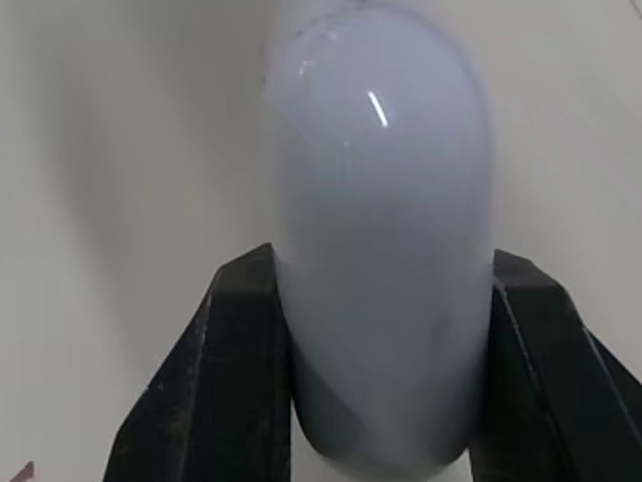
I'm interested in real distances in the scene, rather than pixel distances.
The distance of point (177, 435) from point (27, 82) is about 6.0 in.
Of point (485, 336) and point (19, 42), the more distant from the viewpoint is point (19, 42).
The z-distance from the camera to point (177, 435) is 2.5 in.
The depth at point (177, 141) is 7.6 in.
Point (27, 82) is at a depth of 7.5 in.
